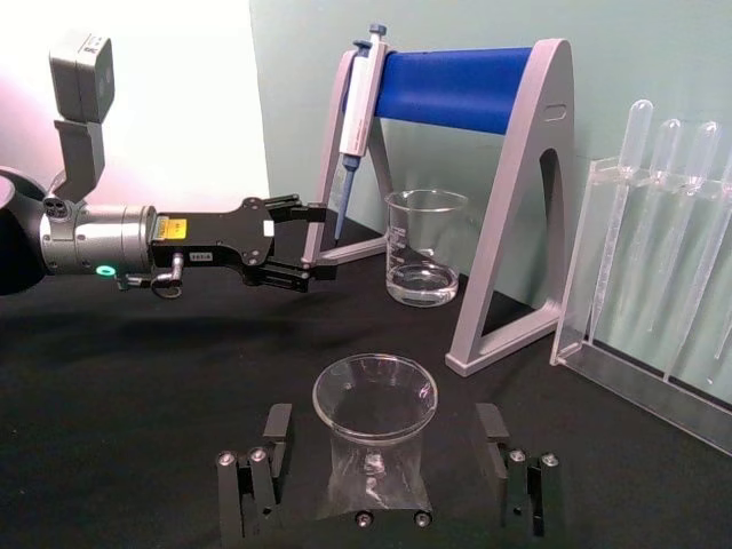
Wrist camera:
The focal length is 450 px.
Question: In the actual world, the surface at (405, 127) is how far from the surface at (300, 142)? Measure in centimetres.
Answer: 30.0 cm

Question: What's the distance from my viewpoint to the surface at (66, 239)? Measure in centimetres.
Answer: 33.4 cm

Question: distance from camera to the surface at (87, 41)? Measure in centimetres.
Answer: 25.9 cm

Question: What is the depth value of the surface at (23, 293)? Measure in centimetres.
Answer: 55.0 cm

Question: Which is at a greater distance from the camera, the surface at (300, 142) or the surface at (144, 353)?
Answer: the surface at (300, 142)

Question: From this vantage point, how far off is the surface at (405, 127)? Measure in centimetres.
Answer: 63.9 cm

